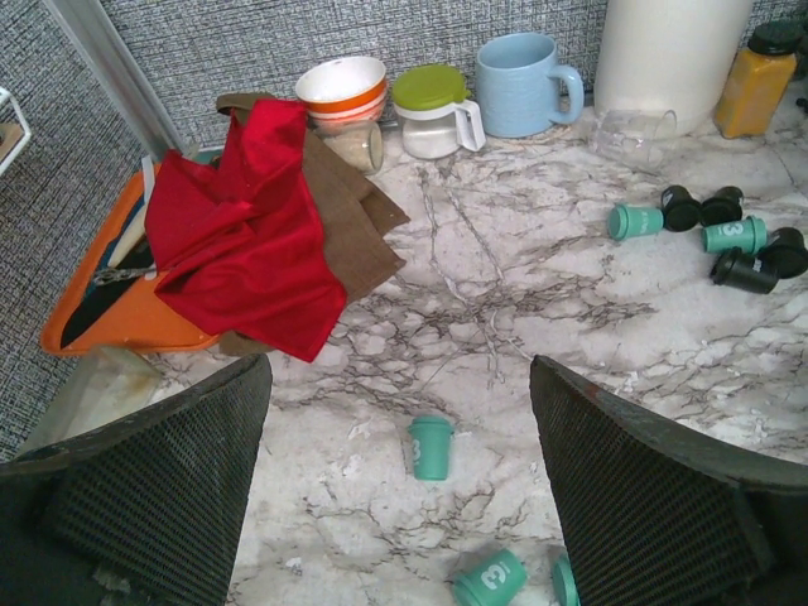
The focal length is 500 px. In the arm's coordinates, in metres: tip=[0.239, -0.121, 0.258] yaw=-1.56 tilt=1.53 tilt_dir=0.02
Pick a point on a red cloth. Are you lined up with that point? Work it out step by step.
Red cloth: at (234, 230)
Where the gripper would land if lowered vertically: (451, 543)
Error right in the picture ≈ -0.202 m
Error up in the picture ≈ 0.292 m
Picture right, in the arm's axes = (cos(yaw), sin(yaw)) = (cos(-1.56), sin(-1.56)) = (0.011, -1.000)
Picture up, in the arm's axes = (-sin(yaw), cos(yaw)) = (1.000, 0.011)
Move = error right × picture right + error up × picture up = -0.202 × (0.011, -1.000) + 0.292 × (1.000, 0.011) = (0.290, 0.205) m
Goal = tip + move = (0.239, -0.121) + (0.290, 0.205) = (0.529, 0.084) m
Length of the move = √(0.290² + 0.205²) = 0.355 m
Lined up (within 0.02 m)? 0.355 ≥ 0.02, so no
